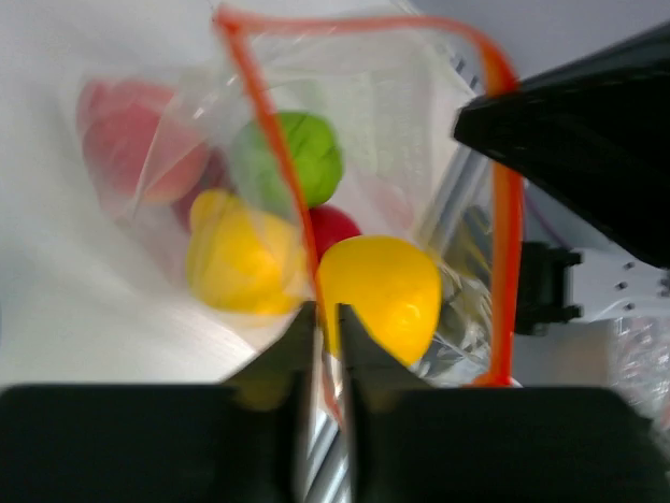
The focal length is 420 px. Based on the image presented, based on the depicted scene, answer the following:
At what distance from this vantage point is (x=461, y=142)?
0.157 m

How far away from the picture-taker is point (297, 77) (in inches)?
16.68

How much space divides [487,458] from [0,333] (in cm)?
36.8

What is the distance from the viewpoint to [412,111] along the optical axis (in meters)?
0.497

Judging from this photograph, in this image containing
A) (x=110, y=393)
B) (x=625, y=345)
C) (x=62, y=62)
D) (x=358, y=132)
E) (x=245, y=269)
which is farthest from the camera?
(x=625, y=345)

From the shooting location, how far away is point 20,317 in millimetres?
302

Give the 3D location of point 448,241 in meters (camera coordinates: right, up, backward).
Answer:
(0.136, 0.012, -0.499)

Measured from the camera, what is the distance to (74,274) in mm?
321

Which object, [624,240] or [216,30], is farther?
[216,30]

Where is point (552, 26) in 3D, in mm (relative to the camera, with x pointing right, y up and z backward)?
(261, 270, -501)

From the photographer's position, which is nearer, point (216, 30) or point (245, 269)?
point (245, 269)

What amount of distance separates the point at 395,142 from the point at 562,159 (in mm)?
354

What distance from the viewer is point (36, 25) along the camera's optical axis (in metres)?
0.318

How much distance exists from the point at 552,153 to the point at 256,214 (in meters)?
0.150

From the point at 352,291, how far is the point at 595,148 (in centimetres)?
11.6

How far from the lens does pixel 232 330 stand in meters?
0.378

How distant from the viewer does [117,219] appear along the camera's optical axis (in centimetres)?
33.7

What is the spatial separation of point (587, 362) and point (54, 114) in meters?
0.730

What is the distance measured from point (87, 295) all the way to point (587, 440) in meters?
0.362

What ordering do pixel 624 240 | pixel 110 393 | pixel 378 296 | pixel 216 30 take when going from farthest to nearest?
pixel 216 30
pixel 378 296
pixel 624 240
pixel 110 393

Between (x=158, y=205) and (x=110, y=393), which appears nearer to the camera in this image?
(x=110, y=393)

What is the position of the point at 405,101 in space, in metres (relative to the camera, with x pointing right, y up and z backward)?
(0.083, 0.176, -0.493)

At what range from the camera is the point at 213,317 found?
0.370 meters
